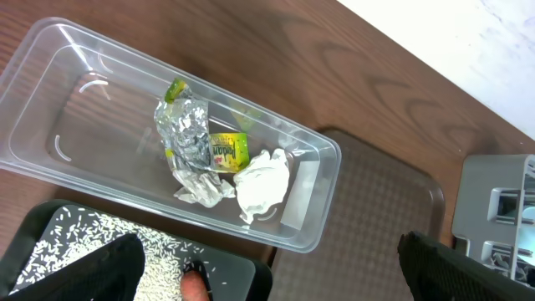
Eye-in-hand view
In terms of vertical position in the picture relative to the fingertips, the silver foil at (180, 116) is further up.
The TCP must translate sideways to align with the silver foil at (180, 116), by 89 mm left.
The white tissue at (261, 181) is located 257 mm from the end effector's fingertips.
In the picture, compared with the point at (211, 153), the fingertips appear lower.
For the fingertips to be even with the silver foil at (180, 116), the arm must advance 191 mm.
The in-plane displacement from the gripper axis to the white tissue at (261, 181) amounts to 11 mm left and 117 mm down.
